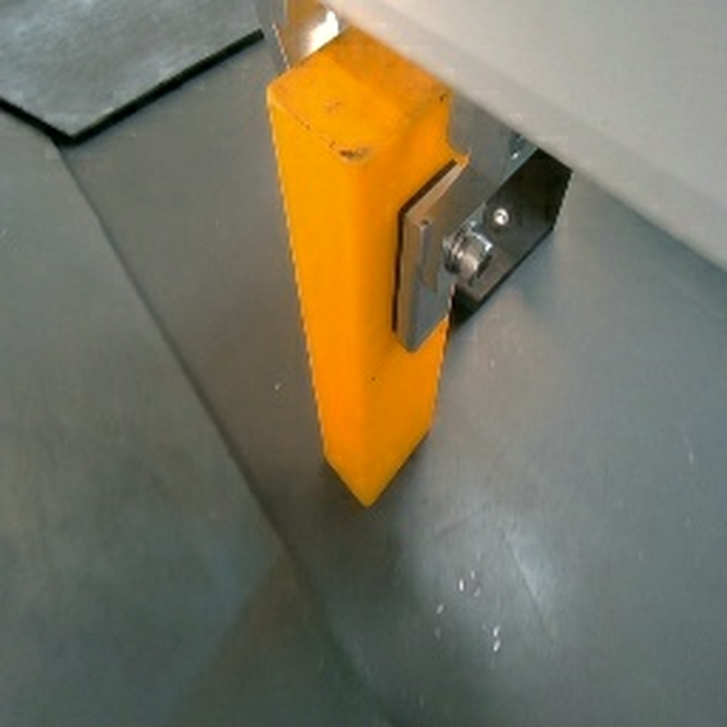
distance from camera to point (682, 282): 26.2 cm
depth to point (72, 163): 33.9 cm
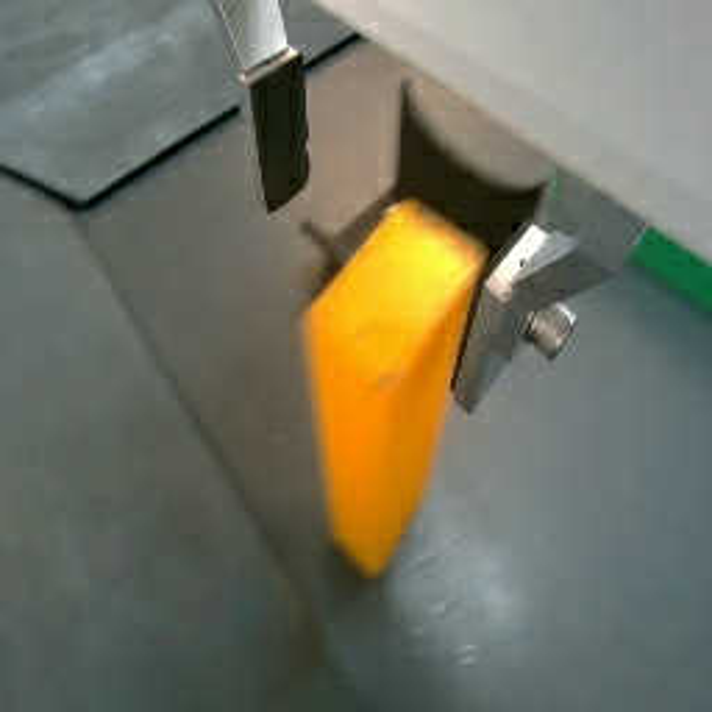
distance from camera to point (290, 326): 31.4 cm
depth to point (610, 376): 28.8 cm
